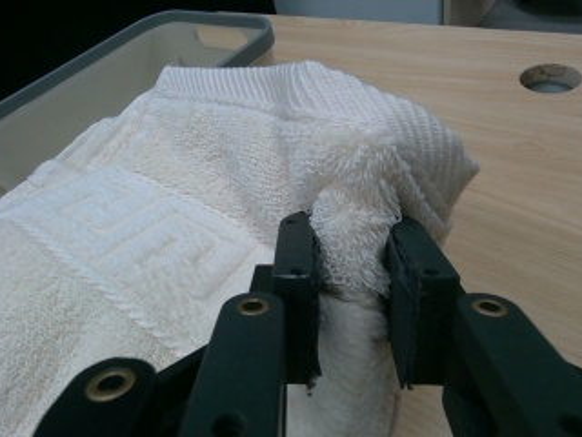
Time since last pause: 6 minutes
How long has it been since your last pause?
6 minutes
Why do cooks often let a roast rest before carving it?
Resting helps the meat hold on to its juices when it's cut.
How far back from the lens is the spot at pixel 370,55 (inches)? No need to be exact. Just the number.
18
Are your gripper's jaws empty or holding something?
Holding something
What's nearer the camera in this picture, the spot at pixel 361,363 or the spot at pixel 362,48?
spot at pixel 361,363
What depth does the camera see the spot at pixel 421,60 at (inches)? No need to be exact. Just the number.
16
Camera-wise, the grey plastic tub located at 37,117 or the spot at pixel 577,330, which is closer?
spot at pixel 577,330
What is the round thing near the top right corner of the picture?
It's a round hole in the tabletop.
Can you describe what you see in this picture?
My black gripper is pinching a white towel with a woven pattern, on a light wooden table beside a bin with a grey rim.
